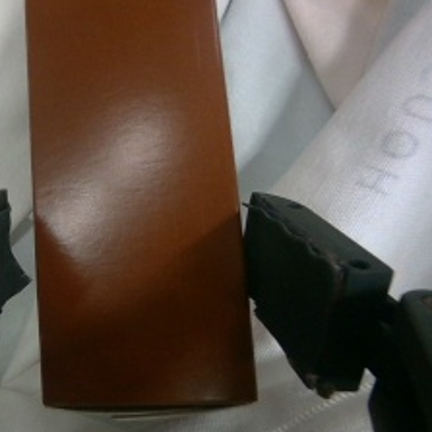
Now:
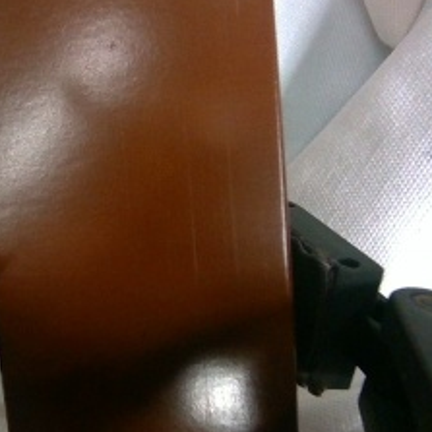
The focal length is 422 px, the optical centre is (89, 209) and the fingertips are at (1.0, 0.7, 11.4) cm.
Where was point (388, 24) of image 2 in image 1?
[336, 94]
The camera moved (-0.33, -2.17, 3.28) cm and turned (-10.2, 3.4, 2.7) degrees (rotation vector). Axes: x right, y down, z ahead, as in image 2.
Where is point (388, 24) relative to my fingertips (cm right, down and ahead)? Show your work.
Same point in image 1: (336, 94)
Lens distortion: small
With the camera's turn undone = (336, 94) rotated by (10.2, -3.4, -2.7) degrees = (311, 2)
Disparity in x = 311 - 388 = -77 px
Pixels from centre = 311 - 89 = 222 px
Depth = (focal length * move right - pixels from centre * move ahead) / disparity = (422 * (-0.33) - 222 * 3.28) / (-77) = (-139.26 - 728.16) / (-77) = -867.42 / (-77) = 11.3 cm
Right of the camera = (x - centre x) * depth / focal length = (388 - 89) * 11.3 / 422 = 8.0 cm
Down from the camera = (y - centre y) * depth / focal length = (24 - 209) * 11.3 / 422 = -5.0 cm
Offset = (right, down, depth) - fingertips = (8.0, -5.0, 11.3) - (1.0, 0.7, 11.4) = (7.0, -5.7, -0.1) cm
Would closing now pinch that exact spot? no
